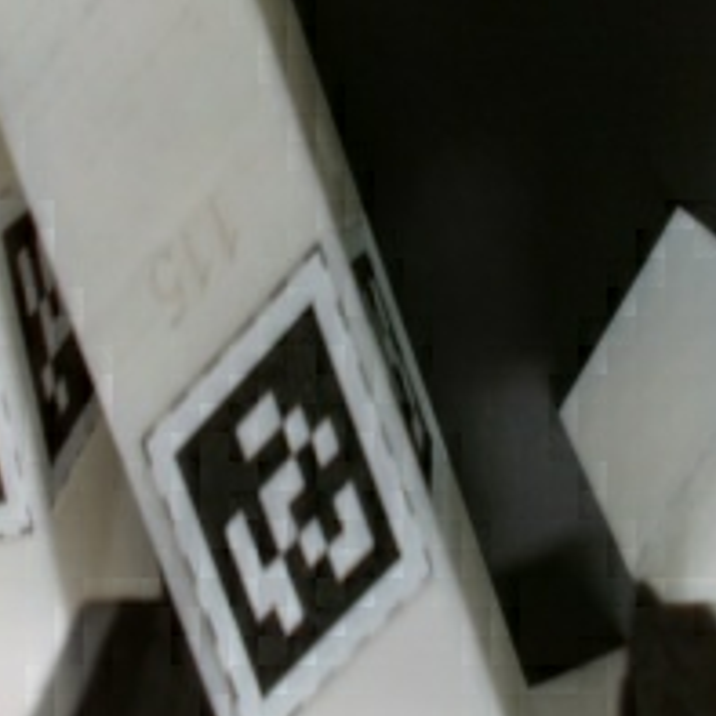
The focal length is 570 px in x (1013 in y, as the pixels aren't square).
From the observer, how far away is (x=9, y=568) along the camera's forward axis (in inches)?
3.32

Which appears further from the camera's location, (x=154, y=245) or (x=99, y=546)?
(x=99, y=546)

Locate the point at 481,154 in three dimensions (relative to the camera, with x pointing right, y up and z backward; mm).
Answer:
(22, 20, -101)

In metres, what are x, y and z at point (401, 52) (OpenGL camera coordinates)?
(0.007, 0.029, -0.098)

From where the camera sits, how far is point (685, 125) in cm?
10.0

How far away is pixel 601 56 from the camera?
0.321 feet

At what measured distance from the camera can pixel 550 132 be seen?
0.100 metres

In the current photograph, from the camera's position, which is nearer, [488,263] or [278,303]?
[278,303]

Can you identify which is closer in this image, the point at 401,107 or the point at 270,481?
the point at 270,481

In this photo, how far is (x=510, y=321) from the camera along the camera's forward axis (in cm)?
10.8

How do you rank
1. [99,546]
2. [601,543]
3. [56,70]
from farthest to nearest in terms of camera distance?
1. [601,543]
2. [99,546]
3. [56,70]

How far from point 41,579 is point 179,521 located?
1.09 inches

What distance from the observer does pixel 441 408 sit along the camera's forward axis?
0.111 m

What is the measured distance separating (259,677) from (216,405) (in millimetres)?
20

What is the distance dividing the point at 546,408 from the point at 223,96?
0.073m

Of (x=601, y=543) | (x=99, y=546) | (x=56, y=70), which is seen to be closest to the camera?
(x=56, y=70)

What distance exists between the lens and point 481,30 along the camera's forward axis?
0.097 m

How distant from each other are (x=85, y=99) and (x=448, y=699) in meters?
0.058

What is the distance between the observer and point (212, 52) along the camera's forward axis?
65 millimetres

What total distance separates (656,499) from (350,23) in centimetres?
6.4

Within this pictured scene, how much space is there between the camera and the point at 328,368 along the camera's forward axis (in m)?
0.067

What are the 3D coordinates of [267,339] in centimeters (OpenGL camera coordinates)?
(-1.1, 0.1, -6.8)
